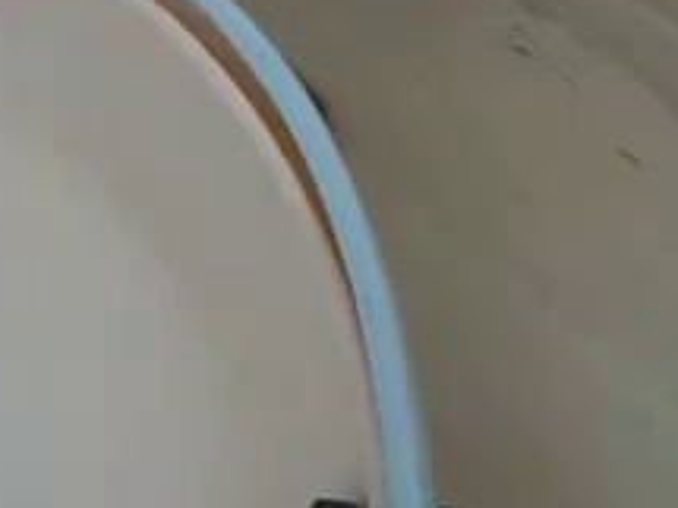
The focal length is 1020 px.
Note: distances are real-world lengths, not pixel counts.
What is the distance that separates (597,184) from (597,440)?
3.4 centimetres

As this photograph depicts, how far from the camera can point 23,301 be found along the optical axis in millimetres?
130

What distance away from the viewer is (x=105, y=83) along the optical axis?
0.405 feet

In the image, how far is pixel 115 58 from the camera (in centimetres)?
12.2

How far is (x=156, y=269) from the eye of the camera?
4.80 inches

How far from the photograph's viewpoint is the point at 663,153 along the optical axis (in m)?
0.134

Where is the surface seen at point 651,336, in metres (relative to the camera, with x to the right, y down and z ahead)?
(0.037, 0.010, 0.123)

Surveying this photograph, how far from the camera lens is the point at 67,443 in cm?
12.3

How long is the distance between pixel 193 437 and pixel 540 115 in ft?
0.214

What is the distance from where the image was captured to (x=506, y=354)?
0.129 meters

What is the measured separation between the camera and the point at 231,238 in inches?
4.53

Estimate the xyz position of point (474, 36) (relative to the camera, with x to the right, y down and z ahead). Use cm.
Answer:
(1.9, -3.1, 15.5)

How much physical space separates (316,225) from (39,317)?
0.141ft

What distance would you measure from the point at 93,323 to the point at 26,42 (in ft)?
0.118

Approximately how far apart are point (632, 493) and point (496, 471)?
0.052 ft

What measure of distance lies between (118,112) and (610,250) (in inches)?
2.46

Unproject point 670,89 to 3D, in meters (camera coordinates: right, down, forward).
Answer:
(0.042, -0.020, 0.137)

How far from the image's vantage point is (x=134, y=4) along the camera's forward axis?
0.118m
